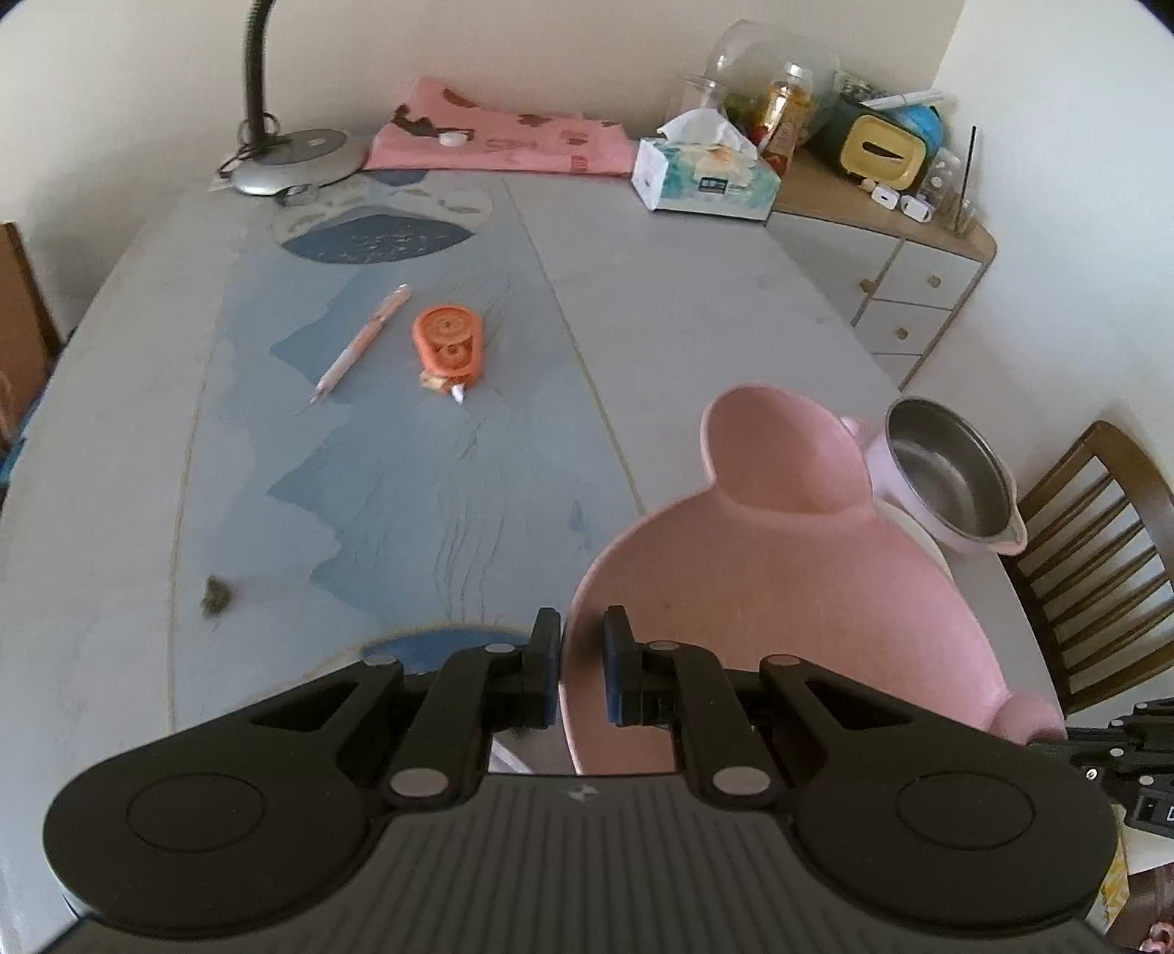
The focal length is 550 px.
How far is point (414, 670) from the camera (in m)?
0.256
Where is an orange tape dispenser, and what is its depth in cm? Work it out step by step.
Location: (447, 341)
Edge pixels: (417, 353), (483, 353)
Size in pixels = 483 − 417 = 66 px
Actual size ≈ 4.7 cm
Distance from the camera = focal length × actual size / size in pixels = 550 × 4.7 / 66 = 39.2 cm
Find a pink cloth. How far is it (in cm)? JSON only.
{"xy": [500, 140], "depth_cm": 63.5}
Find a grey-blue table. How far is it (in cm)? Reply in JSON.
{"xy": [219, 478], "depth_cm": 29.3}
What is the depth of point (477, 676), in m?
0.089
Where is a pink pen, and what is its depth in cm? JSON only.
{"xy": [359, 346], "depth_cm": 36.5}
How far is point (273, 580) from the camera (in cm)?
26.6
